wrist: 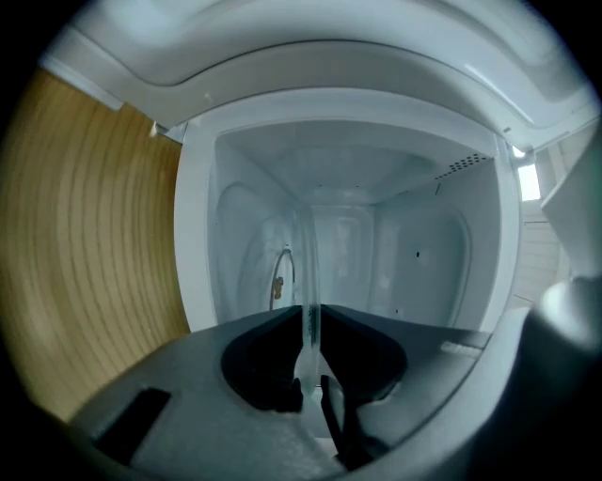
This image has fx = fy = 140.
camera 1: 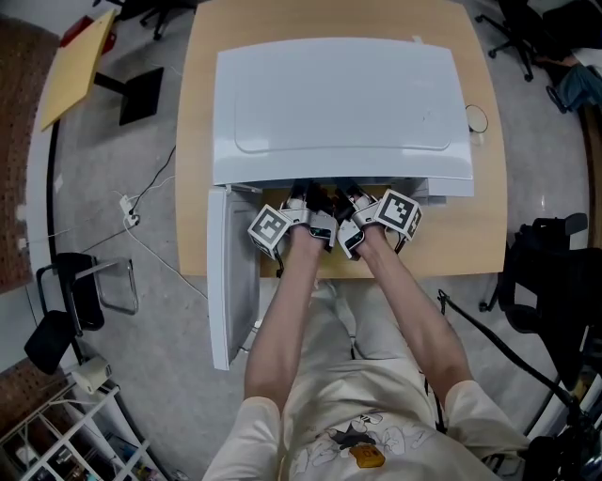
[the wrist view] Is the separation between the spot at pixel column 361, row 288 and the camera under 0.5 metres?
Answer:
Yes
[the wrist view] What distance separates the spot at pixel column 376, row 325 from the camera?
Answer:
About 0.065 metres
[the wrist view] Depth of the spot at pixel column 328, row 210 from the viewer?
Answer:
About 0.290 metres
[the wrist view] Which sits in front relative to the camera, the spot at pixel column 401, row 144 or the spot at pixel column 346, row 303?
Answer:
The spot at pixel column 401, row 144
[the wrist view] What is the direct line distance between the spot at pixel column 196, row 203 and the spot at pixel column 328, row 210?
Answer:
About 0.255 metres
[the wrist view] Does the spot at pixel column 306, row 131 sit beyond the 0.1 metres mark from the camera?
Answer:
No
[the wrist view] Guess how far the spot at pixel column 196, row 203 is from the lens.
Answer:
About 0.063 metres
